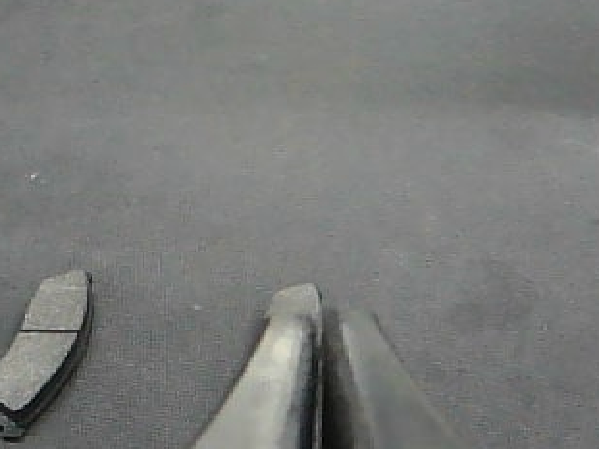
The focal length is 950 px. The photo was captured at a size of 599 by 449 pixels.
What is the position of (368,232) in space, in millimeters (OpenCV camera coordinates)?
(43, 5, 589)

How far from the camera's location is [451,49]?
2.541ft

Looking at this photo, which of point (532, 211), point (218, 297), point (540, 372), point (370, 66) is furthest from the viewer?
point (370, 66)

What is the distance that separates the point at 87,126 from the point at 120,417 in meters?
0.277

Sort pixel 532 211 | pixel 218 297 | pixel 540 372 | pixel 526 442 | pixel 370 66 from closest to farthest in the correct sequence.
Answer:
pixel 526 442 < pixel 540 372 < pixel 218 297 < pixel 532 211 < pixel 370 66

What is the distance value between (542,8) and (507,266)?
1.183ft

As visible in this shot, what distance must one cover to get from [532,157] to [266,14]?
299 mm

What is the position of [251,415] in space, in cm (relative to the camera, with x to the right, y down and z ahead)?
(-0.4, 1.8, 9.2)

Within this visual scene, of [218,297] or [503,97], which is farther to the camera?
[503,97]

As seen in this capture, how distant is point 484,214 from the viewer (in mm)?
599

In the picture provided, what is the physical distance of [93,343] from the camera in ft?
1.714

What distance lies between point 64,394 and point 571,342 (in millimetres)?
264

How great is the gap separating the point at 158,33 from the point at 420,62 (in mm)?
227

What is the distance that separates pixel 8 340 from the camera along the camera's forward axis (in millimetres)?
527

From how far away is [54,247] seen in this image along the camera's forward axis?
587 mm

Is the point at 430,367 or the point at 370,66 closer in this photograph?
the point at 430,367

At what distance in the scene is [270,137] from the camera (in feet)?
2.216

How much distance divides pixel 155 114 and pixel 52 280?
196 millimetres

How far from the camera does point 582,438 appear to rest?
0.462m

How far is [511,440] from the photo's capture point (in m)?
0.463

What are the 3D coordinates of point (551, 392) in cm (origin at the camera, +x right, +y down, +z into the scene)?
(12.6, 8.3, 48.5)

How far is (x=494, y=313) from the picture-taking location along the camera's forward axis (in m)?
0.530

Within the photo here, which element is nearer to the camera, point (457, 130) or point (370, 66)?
point (457, 130)
